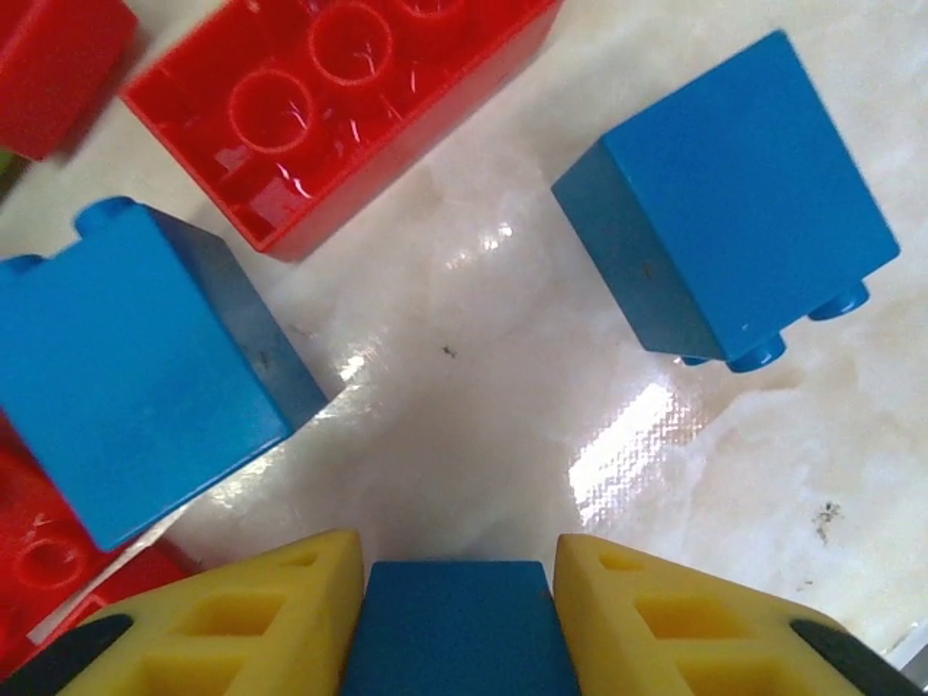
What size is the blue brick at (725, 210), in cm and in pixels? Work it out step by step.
True span ≈ 3.8 cm
Edges: (661, 100), (792, 323)
Span in pixels = √((792 - 661)² + (323 - 100)²) = 259 px
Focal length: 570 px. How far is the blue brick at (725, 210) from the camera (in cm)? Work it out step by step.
Depth = focal length · true span / span in pixels = 570 · 3.8 / 259 = 8.4 cm
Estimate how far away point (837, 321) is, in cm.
11.6
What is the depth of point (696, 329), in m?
0.088
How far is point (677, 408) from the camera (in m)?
0.115
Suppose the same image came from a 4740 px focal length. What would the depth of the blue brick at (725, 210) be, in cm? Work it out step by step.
Depth = focal length · true span / span in pixels = 4740 · 3.8 / 259 = 69.5 cm
